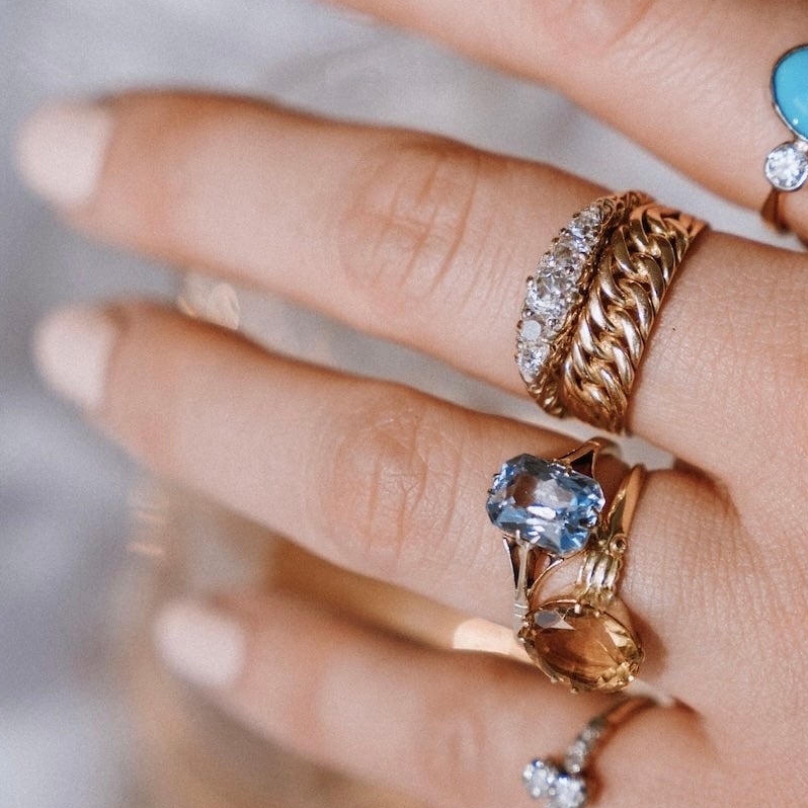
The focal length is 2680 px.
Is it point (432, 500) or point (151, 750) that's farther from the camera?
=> Point (151, 750).
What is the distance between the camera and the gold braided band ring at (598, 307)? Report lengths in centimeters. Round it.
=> 20 cm.
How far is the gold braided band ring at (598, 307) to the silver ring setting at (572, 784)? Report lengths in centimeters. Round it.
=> 4 cm.
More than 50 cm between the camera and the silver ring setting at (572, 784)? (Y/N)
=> N.
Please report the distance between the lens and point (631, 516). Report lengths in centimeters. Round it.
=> 21 cm.
